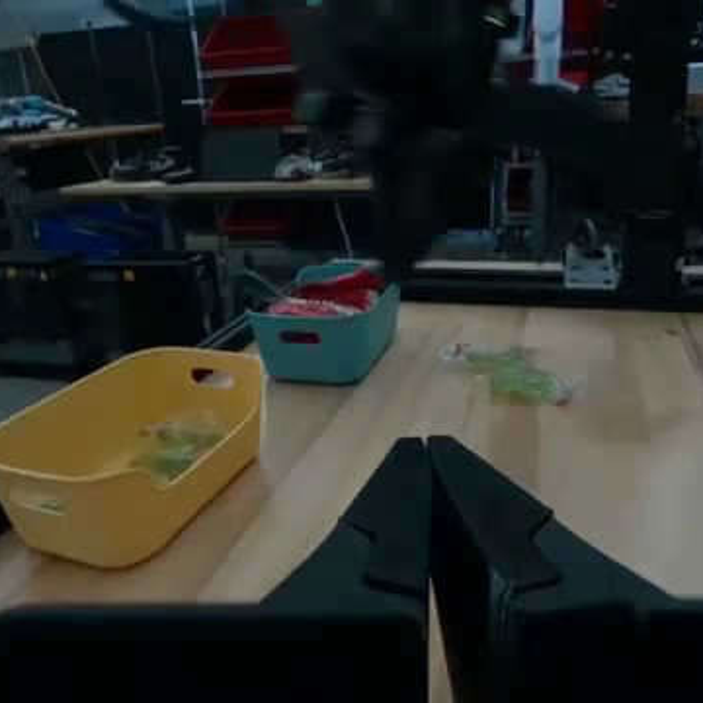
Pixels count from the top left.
Wider than 30 centimetres? I mean the yellow bin at (90, 514). Format: JSON
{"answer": false}
The teal bin at (321, 350) to the yellow bin at (90, 514), how far? (Unit: cm) Format: JSON
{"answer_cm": 22.9}
What's the camera depth reading for the teal bin at (321, 350)? (Unit: cm) Format: JSON
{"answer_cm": 48.3}
